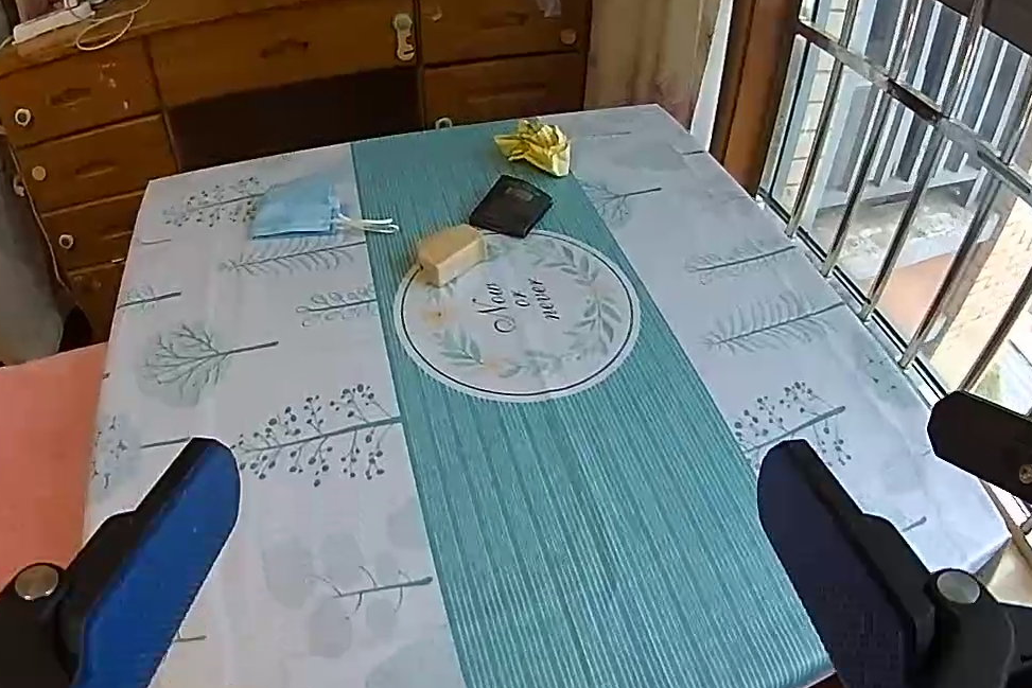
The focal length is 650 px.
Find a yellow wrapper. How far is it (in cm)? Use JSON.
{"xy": [536, 146], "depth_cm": 68.4}
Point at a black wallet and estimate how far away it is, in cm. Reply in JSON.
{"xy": [510, 207], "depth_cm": 63.6}
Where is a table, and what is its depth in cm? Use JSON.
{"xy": [864, 399], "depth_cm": 46.8}
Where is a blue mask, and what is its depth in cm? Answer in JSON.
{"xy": [293, 212], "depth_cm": 62.5}
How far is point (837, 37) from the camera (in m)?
0.923
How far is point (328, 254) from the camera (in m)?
0.600
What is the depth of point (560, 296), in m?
0.561
